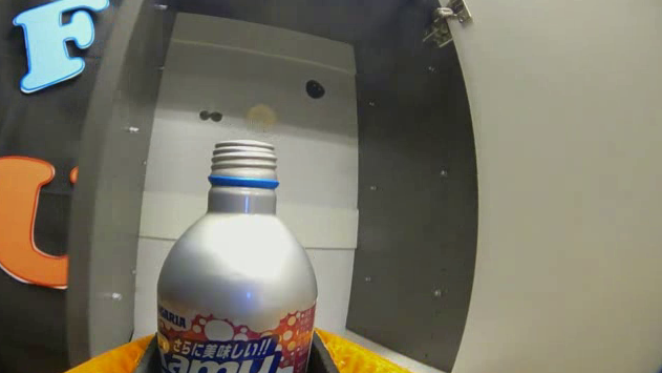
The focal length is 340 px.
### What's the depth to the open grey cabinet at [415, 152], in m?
Close to 0.429 metres.

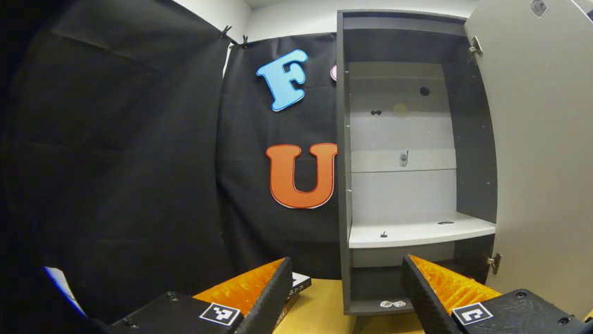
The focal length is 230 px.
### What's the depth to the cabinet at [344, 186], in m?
Close to 0.401 metres.

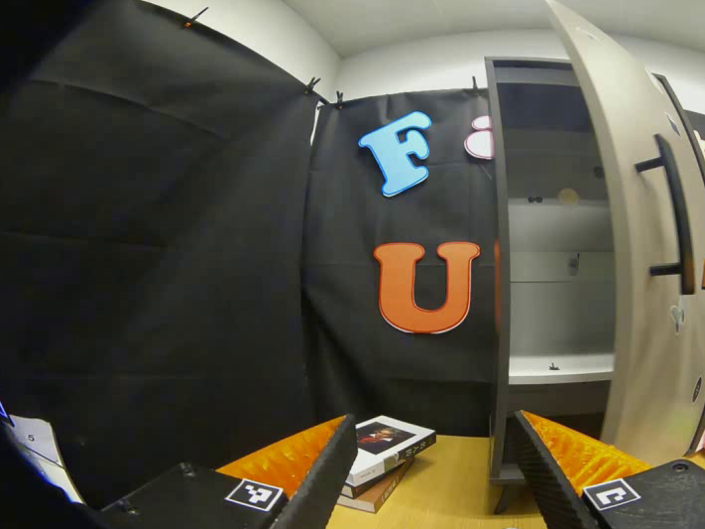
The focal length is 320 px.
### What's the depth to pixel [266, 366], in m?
Close to 0.830 metres.

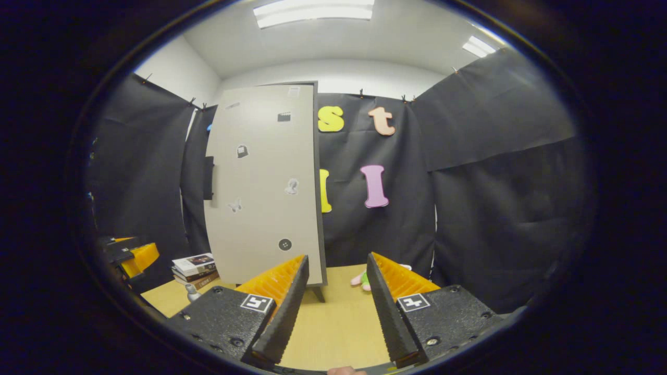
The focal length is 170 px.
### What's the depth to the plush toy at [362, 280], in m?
Close to 0.657 metres.

